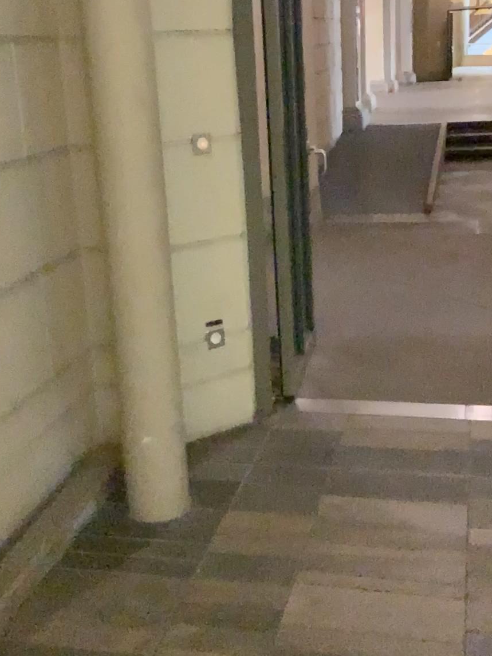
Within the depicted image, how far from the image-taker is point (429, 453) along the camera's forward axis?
3532 mm

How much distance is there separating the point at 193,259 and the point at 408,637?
1631mm

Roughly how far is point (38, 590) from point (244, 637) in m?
0.66

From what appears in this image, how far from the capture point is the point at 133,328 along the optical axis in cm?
301

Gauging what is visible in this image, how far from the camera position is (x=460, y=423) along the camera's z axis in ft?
12.3

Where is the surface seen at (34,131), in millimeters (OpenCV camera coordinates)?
(-736, -685, 3177)

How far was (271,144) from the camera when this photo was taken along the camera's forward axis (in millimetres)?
3805

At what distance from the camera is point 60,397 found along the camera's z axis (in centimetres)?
351

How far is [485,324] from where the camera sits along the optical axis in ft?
16.0

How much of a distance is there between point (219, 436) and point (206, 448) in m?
0.12

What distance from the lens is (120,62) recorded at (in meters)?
2.75

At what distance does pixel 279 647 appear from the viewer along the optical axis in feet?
8.20

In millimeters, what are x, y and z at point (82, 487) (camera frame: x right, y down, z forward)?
(-606, 588, 3453)

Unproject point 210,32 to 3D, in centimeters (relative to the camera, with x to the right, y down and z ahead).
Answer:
(-13, -112, 341)

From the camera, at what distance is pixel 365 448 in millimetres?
3613

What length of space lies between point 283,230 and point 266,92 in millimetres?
591

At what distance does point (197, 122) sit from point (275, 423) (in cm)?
131
